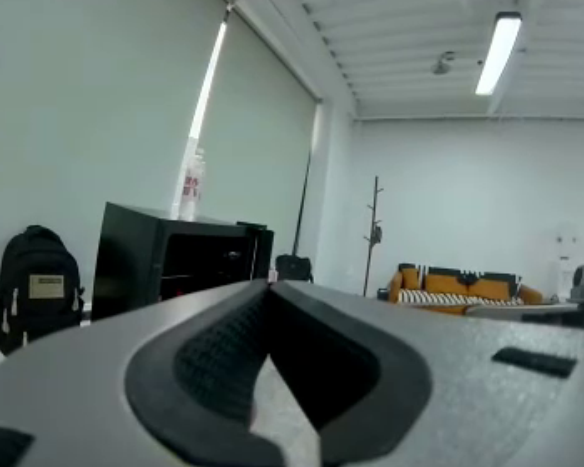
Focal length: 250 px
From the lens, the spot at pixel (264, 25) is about 5.1 ft away.
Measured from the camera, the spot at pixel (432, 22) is 5.2 ft away.
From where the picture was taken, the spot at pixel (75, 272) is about 2.7 ft away.
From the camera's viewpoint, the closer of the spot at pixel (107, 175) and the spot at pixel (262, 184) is the spot at pixel (107, 175).
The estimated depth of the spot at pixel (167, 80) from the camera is 3.6 ft.
